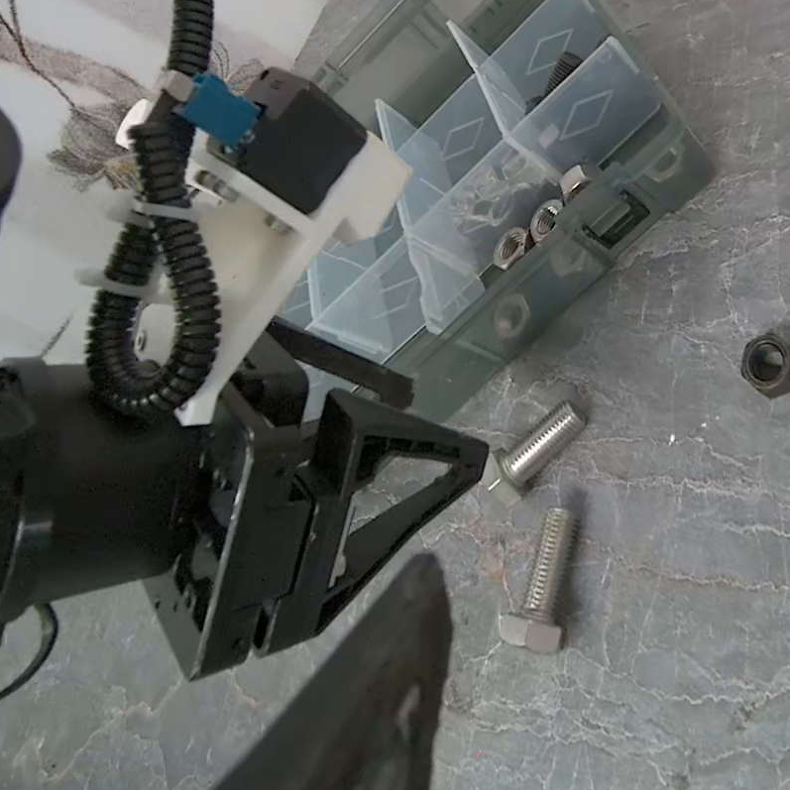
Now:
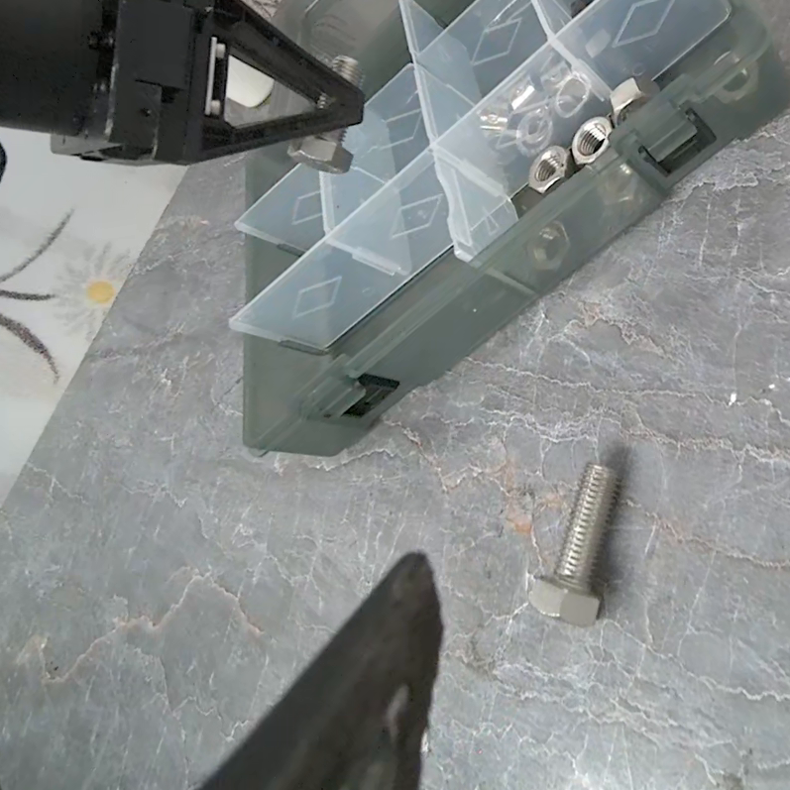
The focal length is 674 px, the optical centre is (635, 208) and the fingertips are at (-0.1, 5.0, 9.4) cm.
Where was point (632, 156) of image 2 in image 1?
[577, 233]
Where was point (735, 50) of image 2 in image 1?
[661, 136]
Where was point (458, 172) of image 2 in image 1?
[430, 257]
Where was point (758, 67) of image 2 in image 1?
[683, 149]
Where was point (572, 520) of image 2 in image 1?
[536, 559]
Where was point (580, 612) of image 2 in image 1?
[545, 640]
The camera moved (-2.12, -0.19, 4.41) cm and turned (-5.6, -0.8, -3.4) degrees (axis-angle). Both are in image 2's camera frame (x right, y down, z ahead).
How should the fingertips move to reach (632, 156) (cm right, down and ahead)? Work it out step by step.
In image 1: (577, 233)
Lens distortion: small
Corrected for the turn = (577, 233) rotated by (5.6, 0.8, 3.4) degrees = (587, 164)
Disparity in x = 587 - 632 = -45 px
Pixels from centre = 587 - 635 = -48 px
Depth = (focal length × move right - pixels from centre × move ahead) / disparity = (674 × (-2.12) - (-48) × 4.41) / (-45) = (-1428.88 - (-211.68)) / (-45) = -1217.2 / (-45) = 27.0 cm
Right of the camera = (x - centre x) × depth / focal length = (632 - 635) × 27.0 / 674 = -0.1 cm
Down from the camera = (y - centre y) × depth / focal length = (156 - 208) × 27.0 / 674 = -2.1 cm
Offset = (right, down, depth) - fingertips = (-0.1, -2.1, 27.0) - (-0.1, 5.0, 9.4) = (0.0, -7.1, 17.6) cm
Between the fingers? no
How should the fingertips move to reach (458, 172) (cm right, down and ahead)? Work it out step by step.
In image 1: (430, 257)
Lens distortion: small
Corrected for the turn = (430, 257) rotated by (5.6, 0.8, 3.4) degrees = (440, 179)
Disparity in x = 440 - 458 = -18 px
Pixels from centre = 440 - 635 = -195 px
Depth = (focal length × move right - pixels from centre × move ahead) / disparity = (674 × (-2.12) - (-195) × 4.41) / (-18) = (-1428.88 - (-859.95)) / (-18) = -568.93 / (-18) = 31.6 cm
Right of the camera = (x - centre x) × depth / focal length = (458 - 635) × 31.6 / 674 = -8.3 cm
Down from the camera = (y - centre y) × depth / focal length = (172 - 208) × 31.6 / 674 = -1.7 cm
Offset = (right, down, depth) - fingertips = (-8.3, -1.7, 31.6) - (-0.1, 5.0, 9.4) = (-8.2, -6.7, 22.2) cm
Between the fingers? no
